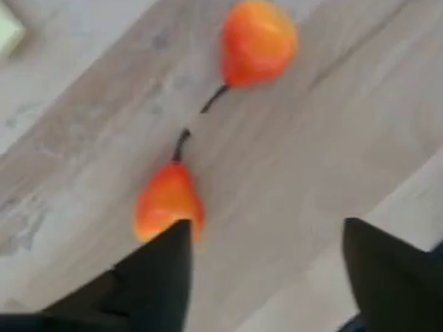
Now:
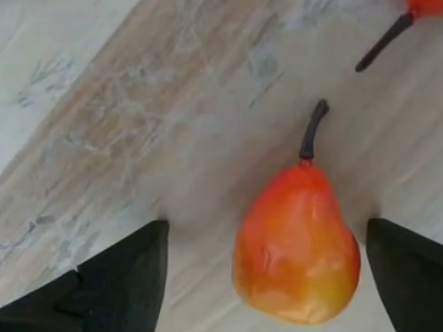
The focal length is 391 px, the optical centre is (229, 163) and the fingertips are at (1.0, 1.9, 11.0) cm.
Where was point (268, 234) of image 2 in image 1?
[154, 203]
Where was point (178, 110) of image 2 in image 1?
[106, 131]
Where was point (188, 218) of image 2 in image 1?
[109, 198]
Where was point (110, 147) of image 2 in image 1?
[62, 152]
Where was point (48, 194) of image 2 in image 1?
[18, 182]
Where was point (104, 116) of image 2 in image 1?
[60, 133]
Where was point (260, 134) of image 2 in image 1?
[152, 146]
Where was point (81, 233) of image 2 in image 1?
[37, 210]
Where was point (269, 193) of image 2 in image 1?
[154, 177]
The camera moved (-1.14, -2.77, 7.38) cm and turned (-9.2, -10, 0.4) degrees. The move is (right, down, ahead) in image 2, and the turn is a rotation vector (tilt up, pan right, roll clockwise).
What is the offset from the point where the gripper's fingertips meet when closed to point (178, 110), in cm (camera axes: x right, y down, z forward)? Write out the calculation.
Same point in image 1: (106, 131)
Lens distortion: small
Without the rotation = (106, 131) rotated by (9.2, 10, -0.4) degrees = (175, 69)
Disparity in y = 69 − 110 = -41 px
Pixels from centre = 69 − 163 = -94 px
Depth = (focal length × move down − pixels from centre × move ahead) / disparity = (391 × (-2.77) − (-94) × 7.38) / (-41) = (-1083.07 − (-693.72)) / (-41) = -389.35 / (-41) = 9.5 cm
Right of the camera = (x − centre x) × depth / focal length = (178 − 229) × 9.5 / 391 = -1.2 cm
Down from the camera = (y − centre y) × depth / focal length = (110 − 163) × 9.5 / 391 = -1.3 cm
Offset = (right, down, depth) − fingertips = (-1.2, -1.3, 9.5) − (1.0, 1.9, 11.0) = (-2.2, -3.2, -1.5) cm
If I closed now, would that point be between the fingertips? no
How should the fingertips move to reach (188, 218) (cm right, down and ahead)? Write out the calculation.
Same point in image 1: (109, 198)
Lens distortion: small
Without the rotation = (109, 198) rotated by (9.2, 10, -0.4) degrees = (181, 135)
Disparity in y = 135 − 218 = -83 px
Pixels from centre = 135 − 163 = -28 px
Depth = (focal length × move down − pixels from centre × move ahead) / disparity = (391 × (-2.77) − (-28) × 7.38) / (-83) = (-1083.07 − (-206.64)) / (-83) = -876.43 / (-83) = 10.6 cm
Right of the camera = (x − centre x) × depth / focal length = (188 − 229) × 10.6 / 391 = -1.1 cm
Down from the camera = (y − centre y) × depth / focal length = (218 − 163) × 10.6 / 391 = 1.5 cm
Offset = (right, down, depth) − fingertips = (-1.1, 1.5, 10.6) − (1.0, 1.9, 11.0) = (-2.1, -0.4, -0.4) cm
If I closed now, would that point be between the fingertips? maybe
